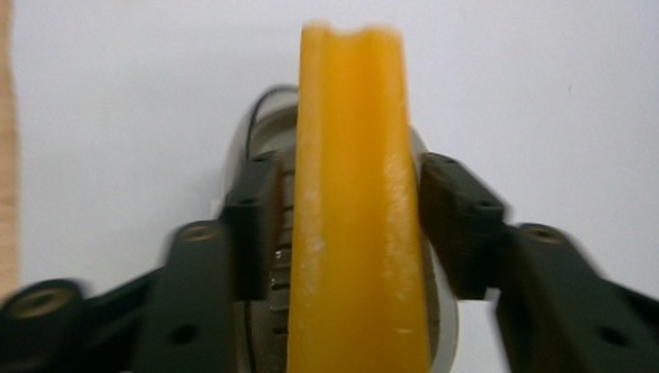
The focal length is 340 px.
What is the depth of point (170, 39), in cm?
18.5
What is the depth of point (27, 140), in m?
0.152
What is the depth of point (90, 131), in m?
0.160
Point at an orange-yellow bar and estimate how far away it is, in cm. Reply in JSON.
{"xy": [358, 330], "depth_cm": 8.2}
